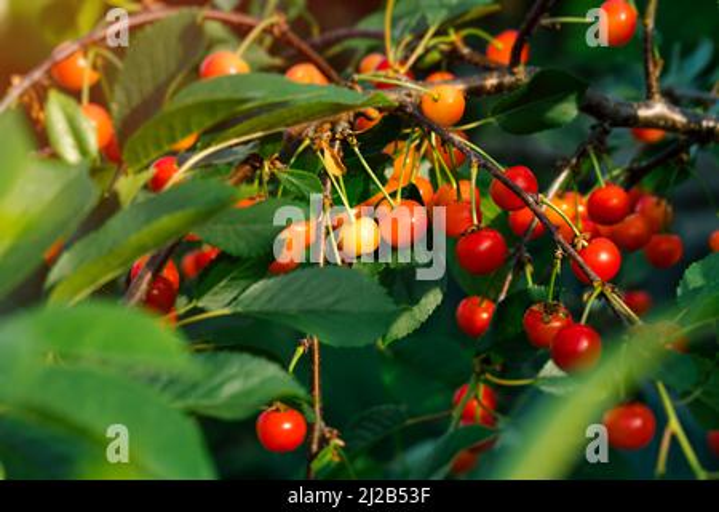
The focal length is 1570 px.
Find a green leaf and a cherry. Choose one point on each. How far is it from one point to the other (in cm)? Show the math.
Green leaf: pixel (243, 109), depth ~ 46.4 cm
Cherry: pixel (630, 426), depth ~ 57.2 cm
Difference in the image plane ~ 17.0 cm
Depth difference = 57.2 - 46.4 = 10.8 cm
Total distance = sqrt(difference in the image plane**2 + depth difference**2) = sqrt(17.0**2 + 10.8**2) = 20.1 cm
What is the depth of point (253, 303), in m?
0.50
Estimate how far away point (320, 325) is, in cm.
48.5
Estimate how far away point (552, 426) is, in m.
0.31
